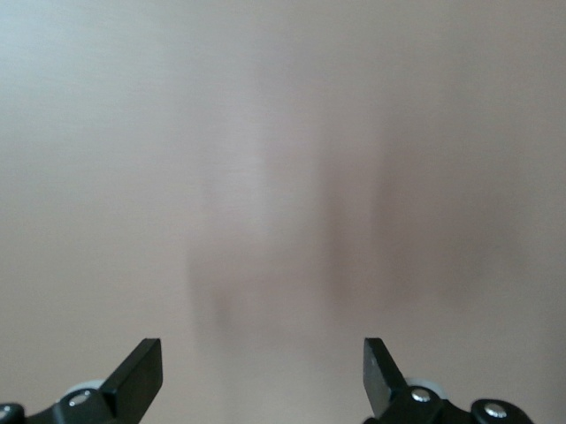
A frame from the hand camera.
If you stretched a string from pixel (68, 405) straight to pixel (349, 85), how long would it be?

168 millimeters

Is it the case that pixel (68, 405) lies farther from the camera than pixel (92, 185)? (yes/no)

No

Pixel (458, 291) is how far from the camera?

178 millimeters

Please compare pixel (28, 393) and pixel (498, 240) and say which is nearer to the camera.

Pixel (498, 240)

